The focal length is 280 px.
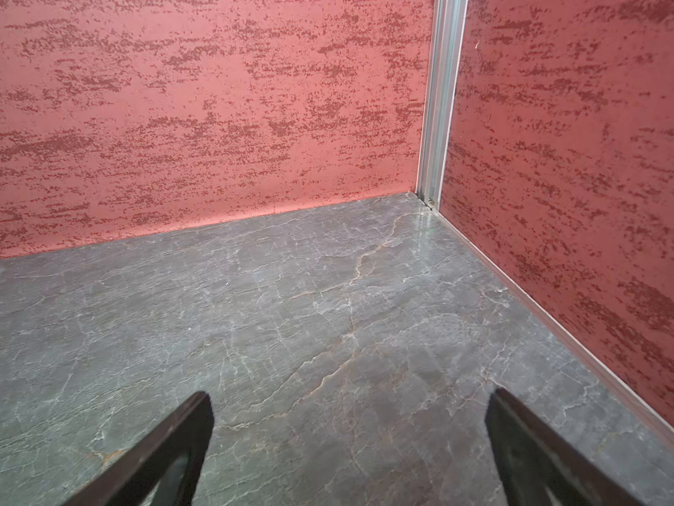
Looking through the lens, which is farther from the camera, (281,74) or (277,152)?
(277,152)

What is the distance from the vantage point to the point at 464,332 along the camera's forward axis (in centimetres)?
25.6

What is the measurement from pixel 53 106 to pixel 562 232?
599 mm

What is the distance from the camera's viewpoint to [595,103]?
0.24m

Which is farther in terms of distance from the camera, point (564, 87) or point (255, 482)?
point (564, 87)

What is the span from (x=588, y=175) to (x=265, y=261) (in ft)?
1.15

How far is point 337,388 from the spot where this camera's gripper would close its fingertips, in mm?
138

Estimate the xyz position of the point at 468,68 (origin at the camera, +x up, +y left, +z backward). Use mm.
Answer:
(240, -182, -383)

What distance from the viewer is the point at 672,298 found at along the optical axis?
213 millimetres

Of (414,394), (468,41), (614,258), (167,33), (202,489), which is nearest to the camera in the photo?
(202,489)

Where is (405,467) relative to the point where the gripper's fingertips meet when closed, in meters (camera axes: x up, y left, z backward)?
(-0.079, -0.042, -0.086)

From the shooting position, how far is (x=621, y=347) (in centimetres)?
25.6

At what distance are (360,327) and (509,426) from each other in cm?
18.9

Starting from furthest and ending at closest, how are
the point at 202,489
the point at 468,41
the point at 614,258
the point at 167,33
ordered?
the point at 468,41 > the point at 167,33 > the point at 614,258 > the point at 202,489

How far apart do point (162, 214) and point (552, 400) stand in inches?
20.22

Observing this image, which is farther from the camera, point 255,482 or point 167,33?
point 167,33

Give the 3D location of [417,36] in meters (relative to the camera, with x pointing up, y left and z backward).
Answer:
(0.292, -0.115, -0.397)

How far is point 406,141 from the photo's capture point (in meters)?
0.47

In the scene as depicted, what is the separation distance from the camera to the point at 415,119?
0.46 metres

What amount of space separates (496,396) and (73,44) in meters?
0.49

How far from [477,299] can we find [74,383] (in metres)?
0.36

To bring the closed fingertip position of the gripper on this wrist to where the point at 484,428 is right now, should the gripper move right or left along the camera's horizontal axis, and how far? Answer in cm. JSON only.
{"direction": "right", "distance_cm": 9.9}

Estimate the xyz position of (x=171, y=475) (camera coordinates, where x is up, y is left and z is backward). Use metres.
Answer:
(-0.058, 0.046, -0.082)

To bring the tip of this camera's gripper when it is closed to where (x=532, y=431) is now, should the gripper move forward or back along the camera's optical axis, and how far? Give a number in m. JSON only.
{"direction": "back", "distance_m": 0.023}

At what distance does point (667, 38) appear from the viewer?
188 millimetres

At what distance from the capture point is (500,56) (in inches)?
12.88

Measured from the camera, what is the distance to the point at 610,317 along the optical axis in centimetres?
26.1
